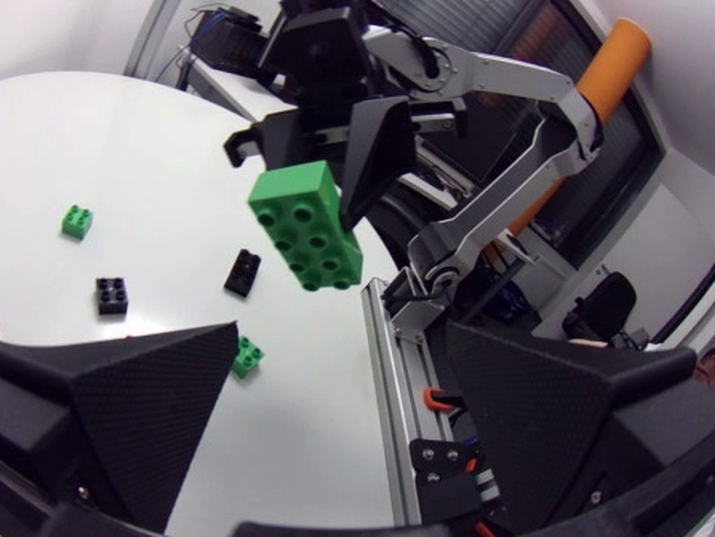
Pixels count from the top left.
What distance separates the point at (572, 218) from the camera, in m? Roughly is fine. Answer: 3.02 m.
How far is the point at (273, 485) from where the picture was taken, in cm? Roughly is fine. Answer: 25 cm.
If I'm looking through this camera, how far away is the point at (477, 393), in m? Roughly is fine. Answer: 0.09 m.
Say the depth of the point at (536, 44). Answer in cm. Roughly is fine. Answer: 198 cm.
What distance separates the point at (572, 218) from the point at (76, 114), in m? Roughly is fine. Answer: 3.83 m.
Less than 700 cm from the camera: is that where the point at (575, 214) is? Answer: Yes.
